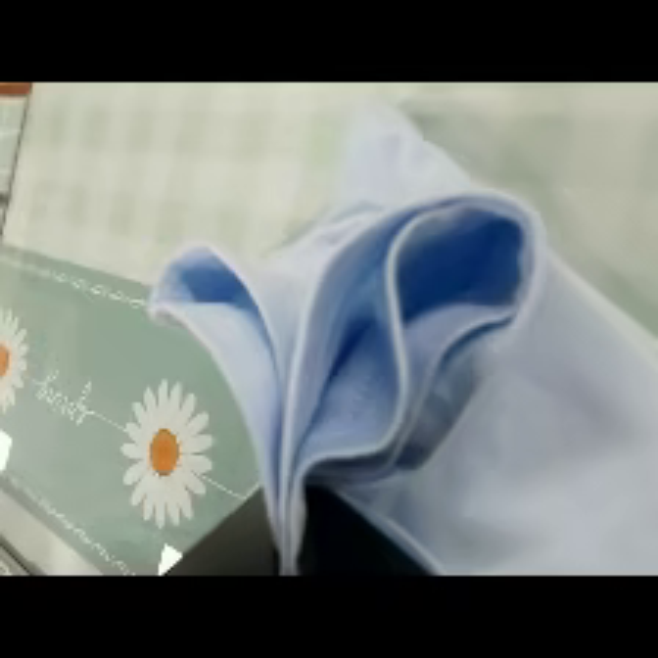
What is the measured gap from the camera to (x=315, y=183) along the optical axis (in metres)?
0.481

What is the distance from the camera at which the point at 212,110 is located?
56.0 cm

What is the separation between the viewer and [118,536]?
61.2 cm

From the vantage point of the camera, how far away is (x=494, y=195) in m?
0.381

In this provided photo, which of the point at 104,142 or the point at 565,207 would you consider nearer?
the point at 565,207

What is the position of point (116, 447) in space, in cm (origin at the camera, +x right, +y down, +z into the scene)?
(-15.7, 7.6, 62.3)

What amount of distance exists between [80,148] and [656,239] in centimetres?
56.4

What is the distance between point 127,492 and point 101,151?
0.338 meters

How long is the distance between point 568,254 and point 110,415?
43.2 cm

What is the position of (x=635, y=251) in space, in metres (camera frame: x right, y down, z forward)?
(0.176, -0.058, 0.340)

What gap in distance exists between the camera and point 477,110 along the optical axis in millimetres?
404

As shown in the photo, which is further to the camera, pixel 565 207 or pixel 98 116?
pixel 98 116

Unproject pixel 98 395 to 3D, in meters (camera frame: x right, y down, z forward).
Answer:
(-0.180, 0.028, 0.649)

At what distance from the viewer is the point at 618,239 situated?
34.6cm

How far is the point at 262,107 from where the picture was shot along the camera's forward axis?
521 mm

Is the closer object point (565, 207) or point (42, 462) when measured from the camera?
point (565, 207)

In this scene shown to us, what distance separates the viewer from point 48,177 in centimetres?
74.4

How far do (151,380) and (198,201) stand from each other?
160 millimetres

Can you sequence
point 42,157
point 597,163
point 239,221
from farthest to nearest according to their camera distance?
point 42,157 > point 239,221 > point 597,163

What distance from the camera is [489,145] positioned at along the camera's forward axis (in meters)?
0.397

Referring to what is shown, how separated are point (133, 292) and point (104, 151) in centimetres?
16.0

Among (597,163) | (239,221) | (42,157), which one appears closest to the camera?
(597,163)

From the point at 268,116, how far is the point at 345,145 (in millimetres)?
85
